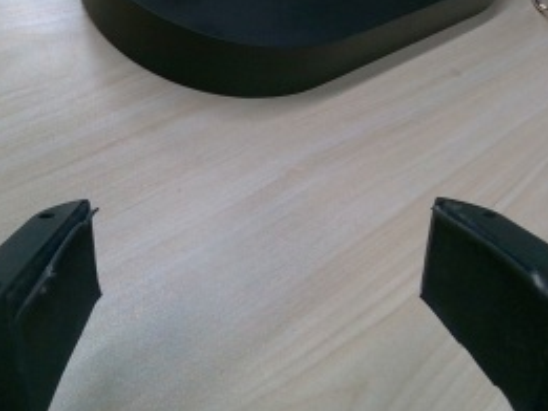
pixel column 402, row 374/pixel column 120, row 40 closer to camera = Pixel column 402, row 374.
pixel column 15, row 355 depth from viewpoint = 61 mm.
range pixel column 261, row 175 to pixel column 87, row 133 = 71 mm.
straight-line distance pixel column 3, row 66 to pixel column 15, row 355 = 156 mm.
